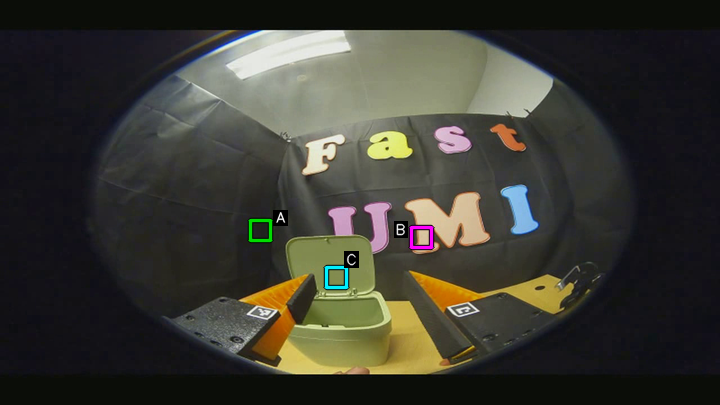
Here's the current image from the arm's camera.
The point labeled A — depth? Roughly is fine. 808 mm.
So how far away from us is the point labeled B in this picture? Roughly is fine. 713 mm.
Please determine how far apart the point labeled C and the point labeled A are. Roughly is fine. 647 mm.
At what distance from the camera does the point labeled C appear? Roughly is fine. 356 mm.
